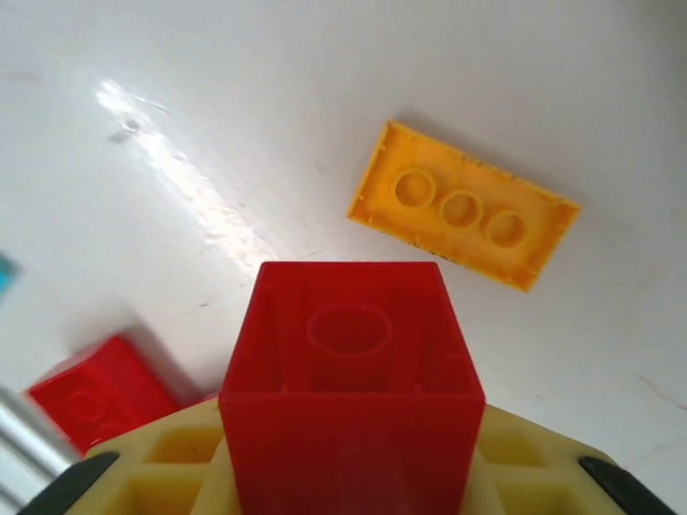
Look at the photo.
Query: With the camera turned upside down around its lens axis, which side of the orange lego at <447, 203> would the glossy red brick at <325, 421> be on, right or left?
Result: right
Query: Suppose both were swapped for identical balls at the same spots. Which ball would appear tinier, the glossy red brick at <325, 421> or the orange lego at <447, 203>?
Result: the orange lego
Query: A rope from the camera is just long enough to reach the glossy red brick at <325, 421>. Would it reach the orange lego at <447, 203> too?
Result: no
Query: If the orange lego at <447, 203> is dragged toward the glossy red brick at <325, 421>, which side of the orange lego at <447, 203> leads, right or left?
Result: left
